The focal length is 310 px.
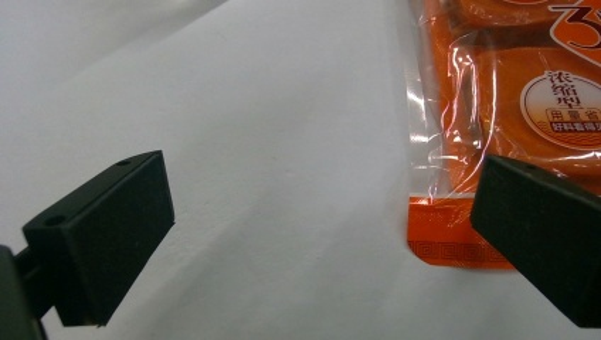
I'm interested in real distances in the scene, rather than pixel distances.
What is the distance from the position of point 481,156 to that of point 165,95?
0.153m

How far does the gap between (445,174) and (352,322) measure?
0.235 feet

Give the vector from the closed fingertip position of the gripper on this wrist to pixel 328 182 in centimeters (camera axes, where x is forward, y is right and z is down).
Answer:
(2.1, 0.2, 0.3)

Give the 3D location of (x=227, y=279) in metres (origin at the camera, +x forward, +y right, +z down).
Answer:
(0.115, -0.027, 0.041)

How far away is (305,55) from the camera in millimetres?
169

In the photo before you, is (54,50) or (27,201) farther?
(54,50)

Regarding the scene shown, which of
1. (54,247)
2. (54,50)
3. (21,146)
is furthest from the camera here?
(54,50)

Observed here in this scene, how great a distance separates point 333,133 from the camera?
144 millimetres

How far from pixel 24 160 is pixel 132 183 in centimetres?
11.3

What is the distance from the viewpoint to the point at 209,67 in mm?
167

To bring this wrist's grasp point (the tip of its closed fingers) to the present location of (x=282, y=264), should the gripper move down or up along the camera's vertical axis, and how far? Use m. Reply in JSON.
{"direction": "down", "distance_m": 0.034}

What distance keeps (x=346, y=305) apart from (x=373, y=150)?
66 millimetres

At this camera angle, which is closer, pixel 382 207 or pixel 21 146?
pixel 382 207

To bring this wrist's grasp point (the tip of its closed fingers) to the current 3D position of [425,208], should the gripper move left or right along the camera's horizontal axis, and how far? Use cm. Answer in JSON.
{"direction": "right", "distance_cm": 4.1}

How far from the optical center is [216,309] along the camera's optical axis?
11.0cm

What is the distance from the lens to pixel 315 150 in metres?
0.140

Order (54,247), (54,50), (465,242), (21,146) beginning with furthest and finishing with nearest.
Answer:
(54,50) → (21,146) → (465,242) → (54,247)

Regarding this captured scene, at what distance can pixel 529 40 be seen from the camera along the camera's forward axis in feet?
0.461

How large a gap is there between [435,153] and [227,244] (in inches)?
3.85

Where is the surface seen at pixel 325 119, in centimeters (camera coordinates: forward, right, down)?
(14.8, 1.2, -2.4)

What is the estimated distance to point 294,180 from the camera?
0.134 meters

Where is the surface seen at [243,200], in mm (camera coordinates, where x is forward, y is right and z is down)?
(130, -24, 13)

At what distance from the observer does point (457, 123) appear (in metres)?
0.140

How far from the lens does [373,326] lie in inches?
4.19

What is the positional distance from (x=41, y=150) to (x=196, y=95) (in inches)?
3.02

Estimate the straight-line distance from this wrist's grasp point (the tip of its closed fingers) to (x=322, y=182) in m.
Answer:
0.021

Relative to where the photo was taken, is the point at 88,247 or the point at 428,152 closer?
the point at 88,247
